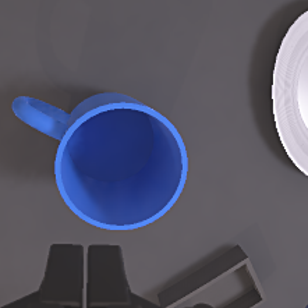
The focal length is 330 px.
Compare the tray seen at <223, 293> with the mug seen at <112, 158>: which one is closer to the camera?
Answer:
the mug
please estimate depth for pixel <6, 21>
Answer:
8.6 inches, roughly.
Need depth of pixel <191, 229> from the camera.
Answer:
11.5 inches or so.
